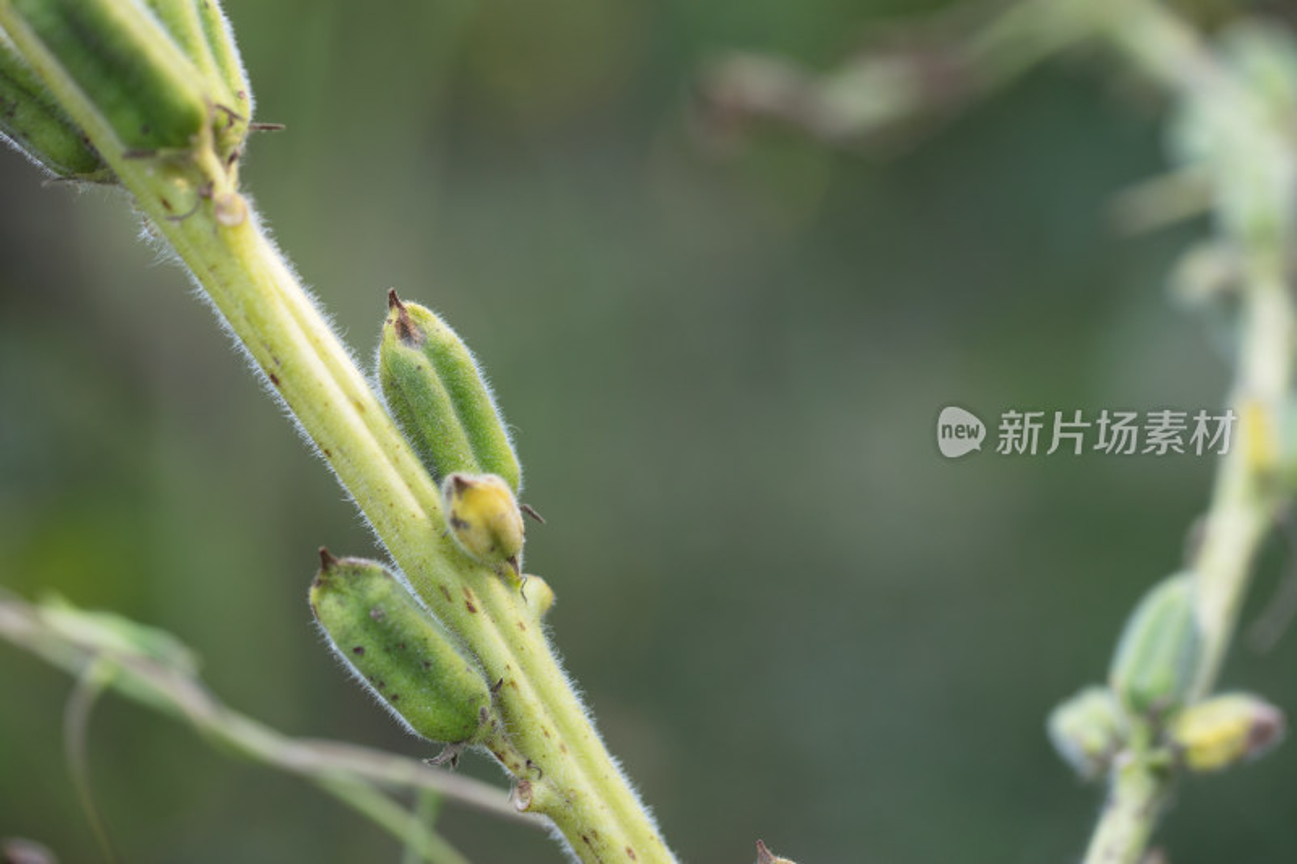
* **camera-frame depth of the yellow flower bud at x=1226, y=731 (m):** 0.257
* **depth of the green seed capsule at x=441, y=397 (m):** 0.201
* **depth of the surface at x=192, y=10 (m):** 0.194
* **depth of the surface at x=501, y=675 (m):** 0.197
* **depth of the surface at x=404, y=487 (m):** 0.199
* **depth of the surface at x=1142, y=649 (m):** 0.264
